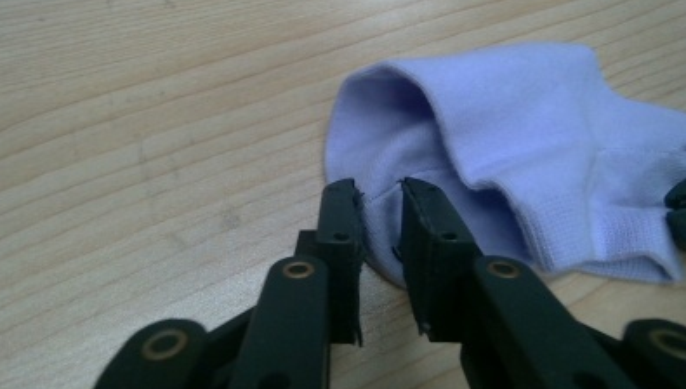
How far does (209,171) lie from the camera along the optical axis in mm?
120

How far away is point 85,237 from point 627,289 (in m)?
0.16

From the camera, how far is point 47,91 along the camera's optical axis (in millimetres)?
127

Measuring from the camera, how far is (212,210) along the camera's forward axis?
11.5 cm

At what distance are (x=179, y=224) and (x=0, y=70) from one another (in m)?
0.09

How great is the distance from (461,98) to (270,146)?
63 millimetres

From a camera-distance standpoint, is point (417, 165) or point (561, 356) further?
point (417, 165)

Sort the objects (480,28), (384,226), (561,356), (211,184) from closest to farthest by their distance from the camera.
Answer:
1. (561,356)
2. (384,226)
3. (211,184)
4. (480,28)

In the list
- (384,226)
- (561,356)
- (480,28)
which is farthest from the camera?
(480,28)

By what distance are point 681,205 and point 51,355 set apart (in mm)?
169

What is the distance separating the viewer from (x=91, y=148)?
0.12 metres

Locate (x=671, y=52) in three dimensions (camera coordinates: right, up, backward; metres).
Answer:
(0.134, 0.058, -0.153)

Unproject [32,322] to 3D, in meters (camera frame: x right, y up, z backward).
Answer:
(-0.083, -0.034, -0.100)

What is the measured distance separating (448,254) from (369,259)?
27mm

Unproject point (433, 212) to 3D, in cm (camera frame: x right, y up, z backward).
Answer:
(1.9, -0.4, -8.0)

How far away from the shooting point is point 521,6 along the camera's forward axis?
0.518 ft

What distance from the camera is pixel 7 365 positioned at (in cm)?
9.6

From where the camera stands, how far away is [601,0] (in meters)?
0.16

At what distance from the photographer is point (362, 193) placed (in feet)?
0.31

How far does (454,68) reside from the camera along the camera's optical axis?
0.307 feet

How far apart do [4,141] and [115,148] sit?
0.04 meters

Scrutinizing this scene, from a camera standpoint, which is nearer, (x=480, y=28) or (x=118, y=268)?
(x=118, y=268)
